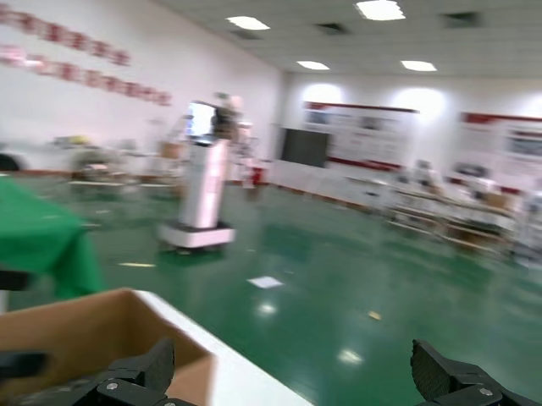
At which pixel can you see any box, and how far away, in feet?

(85, 338), 2 ft

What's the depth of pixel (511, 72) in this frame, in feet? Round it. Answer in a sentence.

It's roughly 18 ft from the lens.

